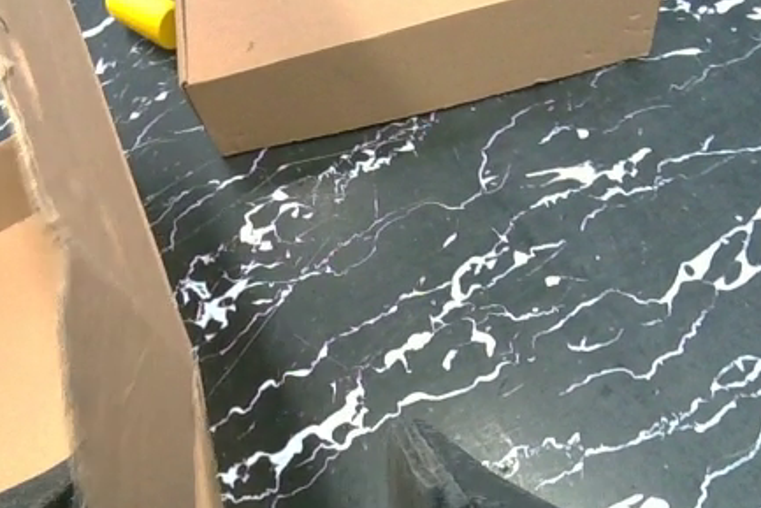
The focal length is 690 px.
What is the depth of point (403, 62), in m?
0.38
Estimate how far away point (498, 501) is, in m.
0.10
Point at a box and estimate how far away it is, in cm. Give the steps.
Position in the image: (315, 32)
Edges: (180, 40), (651, 40)
Span in pixels = 651 − 180 = 471 px
Actual span ≈ 26.3 cm
Depth = focal length × actual span / span in pixels = 690 × 26.3 / 471 = 38.5 cm
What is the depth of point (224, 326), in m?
0.40
